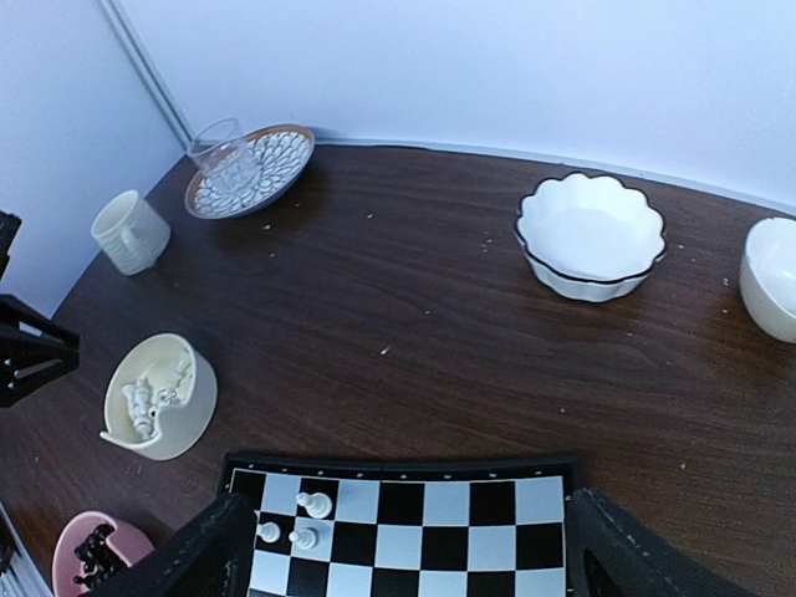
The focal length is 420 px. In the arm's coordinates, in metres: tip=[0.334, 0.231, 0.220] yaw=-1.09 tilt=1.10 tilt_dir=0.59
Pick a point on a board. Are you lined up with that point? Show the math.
Board: at (440, 529)
Spot straight below the gripper: (477, 556)
Gap right in the image ≈ -0.023 m
Gap up in the image ≈ 0.021 m
Image right, in the arm's axes = (cos(yaw), sin(yaw)) = (cos(-1.09), sin(-1.09)) = (0.462, -0.887)
Image up, in the arm's axes = (-sin(yaw), cos(yaw)) = (0.887, 0.462)
Move = gap right × image right + gap up × image up = -0.023 × (0.462, -0.887) + 0.021 × (0.887, 0.462) = (0.008, 0.030) m
New position = tip + move = (0.334, 0.231) + (0.008, 0.030) = (0.342, 0.261) m
Length of the move = √(0.008² + 0.030²) = 0.031 m
Lined up (within 0.02 m)? 0.031 ≥ 0.02, so no
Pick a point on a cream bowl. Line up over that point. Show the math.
Cream bowl: at (769, 251)
Spot straight below the gripper: (477, 556)
Gap right in the image ≈ 0.306 m
Gap up in the image ≈ 0.192 m
Image right, in the arm's axes = (cos(yaw), sin(yaw)) = (cos(-1.09), sin(-1.09)) = (0.462, -0.887)
Image up, in the arm's axes = (-sin(yaw), cos(yaw)) = (0.887, 0.462)
Move = gap right × image right + gap up × image up = 0.306 × (0.462, -0.887) + 0.192 × (0.887, 0.462) = (0.312, -0.183) m
New position = tip + move = (0.334, 0.231) + (0.312, -0.183) = (0.646, 0.048) m
Length of the move = √(0.312² + (-0.183)²) = 0.362 m
Lined up to begin with (within 0.02 m)? 0.362 ≥ 0.02, so no
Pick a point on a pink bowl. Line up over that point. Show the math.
Pink bowl: at (128, 541)
Spot straight below the gripper: (477, 556)
Gap right in the image ≈ -0.284 m
Gap up in the image ≈ -0.011 m (as if seen from straight overhead; perspective puts the point's pixel above the landing spot)
Image right, in the arm's axes = (cos(yaw), sin(yaw)) = (cos(-1.09), sin(-1.09)) = (0.462, -0.887)
Image up, in the arm's axes = (-sin(yaw), cos(yaw)) = (0.887, 0.462)
Move = gap right × image right + gap up × image up = -0.284 × (0.462, -0.887) + (-0.011) × (0.887, 0.462) = (-0.141, 0.247) m
New position = tip + move = (0.334, 0.231) + (-0.141, 0.247) = (0.193, 0.478) m
Length of the move = √((-0.141)² + 0.247²) = 0.284 m
Lined up to begin with (within 0.02 m)? 0.284 ≥ 0.02, so no
